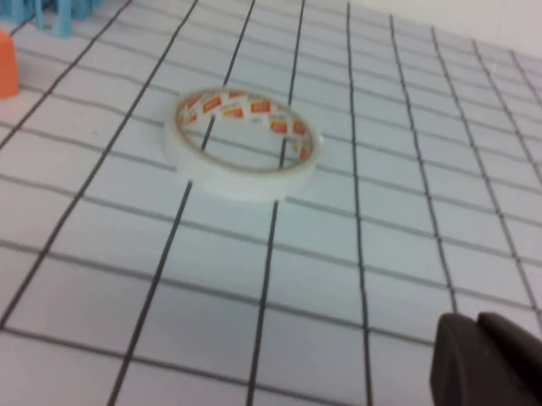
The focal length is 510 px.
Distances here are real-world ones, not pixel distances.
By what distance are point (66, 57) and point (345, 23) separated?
0.271m

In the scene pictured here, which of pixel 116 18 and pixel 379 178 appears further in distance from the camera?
pixel 116 18

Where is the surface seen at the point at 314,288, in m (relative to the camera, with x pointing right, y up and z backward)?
(0.023, -0.036, -0.232)

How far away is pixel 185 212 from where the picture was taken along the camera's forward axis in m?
0.247

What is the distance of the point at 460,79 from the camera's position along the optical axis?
1.495 feet

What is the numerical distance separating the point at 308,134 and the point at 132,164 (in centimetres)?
10.0

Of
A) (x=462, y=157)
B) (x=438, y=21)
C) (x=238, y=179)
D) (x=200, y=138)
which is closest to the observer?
(x=238, y=179)

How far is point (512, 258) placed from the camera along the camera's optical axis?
287 mm

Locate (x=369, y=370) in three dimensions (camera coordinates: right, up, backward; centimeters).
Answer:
(4.2, -6.5, -20.7)

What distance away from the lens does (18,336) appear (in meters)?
0.181

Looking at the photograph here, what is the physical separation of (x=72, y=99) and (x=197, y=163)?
93 mm

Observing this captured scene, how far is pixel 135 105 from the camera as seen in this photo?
30.5cm

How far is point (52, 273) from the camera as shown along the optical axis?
0.204 metres

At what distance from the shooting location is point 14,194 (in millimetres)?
230

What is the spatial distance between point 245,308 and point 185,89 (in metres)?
0.173

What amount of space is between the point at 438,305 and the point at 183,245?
123 mm

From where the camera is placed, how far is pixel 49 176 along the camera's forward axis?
0.799ft

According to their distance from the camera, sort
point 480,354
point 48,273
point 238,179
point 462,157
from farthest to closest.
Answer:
point 462,157 → point 238,179 → point 48,273 → point 480,354

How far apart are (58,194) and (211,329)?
97 mm

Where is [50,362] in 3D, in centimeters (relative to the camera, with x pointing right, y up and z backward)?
(-7.3, -5.3, -17.7)

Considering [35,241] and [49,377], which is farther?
[35,241]

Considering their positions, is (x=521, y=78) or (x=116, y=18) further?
(x=521, y=78)

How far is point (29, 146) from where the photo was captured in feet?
0.839
